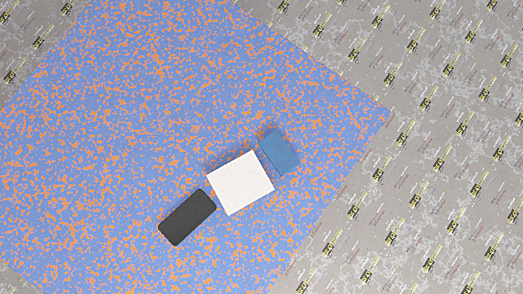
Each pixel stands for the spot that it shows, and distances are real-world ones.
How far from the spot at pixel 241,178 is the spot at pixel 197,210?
5 in
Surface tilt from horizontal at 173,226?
0°
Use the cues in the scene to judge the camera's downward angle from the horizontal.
82°
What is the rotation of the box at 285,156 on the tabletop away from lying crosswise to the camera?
55°
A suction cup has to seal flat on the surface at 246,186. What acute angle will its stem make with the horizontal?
90°
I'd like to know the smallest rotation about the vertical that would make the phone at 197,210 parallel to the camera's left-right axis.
43°
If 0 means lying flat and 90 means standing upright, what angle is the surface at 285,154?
0°
